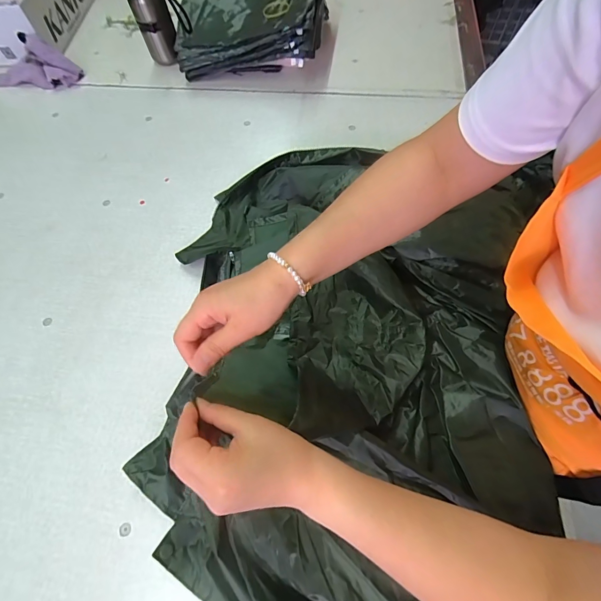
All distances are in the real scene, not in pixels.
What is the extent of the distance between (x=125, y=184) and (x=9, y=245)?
0.23 meters

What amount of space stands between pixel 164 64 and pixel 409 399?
91.4 centimetres

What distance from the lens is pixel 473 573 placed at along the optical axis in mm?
226

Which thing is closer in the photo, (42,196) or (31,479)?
(31,479)

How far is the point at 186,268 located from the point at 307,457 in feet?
1.30

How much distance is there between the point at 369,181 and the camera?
319mm

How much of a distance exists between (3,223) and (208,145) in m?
0.40

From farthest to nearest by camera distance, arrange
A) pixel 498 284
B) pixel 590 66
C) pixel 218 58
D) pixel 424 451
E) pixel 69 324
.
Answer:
pixel 218 58, pixel 69 324, pixel 498 284, pixel 424 451, pixel 590 66

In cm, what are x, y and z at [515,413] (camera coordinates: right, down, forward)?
(26.0, 13.7, 39.8)

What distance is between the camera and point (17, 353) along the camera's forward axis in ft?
1.71

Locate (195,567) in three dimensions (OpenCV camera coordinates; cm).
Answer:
(-11.6, 29.7, 37.5)

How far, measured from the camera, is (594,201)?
214mm

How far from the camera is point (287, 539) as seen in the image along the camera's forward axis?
34.6cm

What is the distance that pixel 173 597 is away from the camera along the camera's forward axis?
0.37 m

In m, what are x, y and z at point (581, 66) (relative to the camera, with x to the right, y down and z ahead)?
(0.168, -0.139, 0.198)

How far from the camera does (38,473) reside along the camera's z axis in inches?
17.39

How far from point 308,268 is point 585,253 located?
0.20 meters

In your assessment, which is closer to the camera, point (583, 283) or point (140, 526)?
point (583, 283)

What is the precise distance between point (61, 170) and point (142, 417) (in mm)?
542

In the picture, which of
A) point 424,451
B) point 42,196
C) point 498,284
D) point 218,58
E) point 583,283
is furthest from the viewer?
point 218,58

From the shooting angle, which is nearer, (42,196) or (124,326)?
(124,326)

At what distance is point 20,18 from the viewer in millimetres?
771

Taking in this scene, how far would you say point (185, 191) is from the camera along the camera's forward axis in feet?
2.09
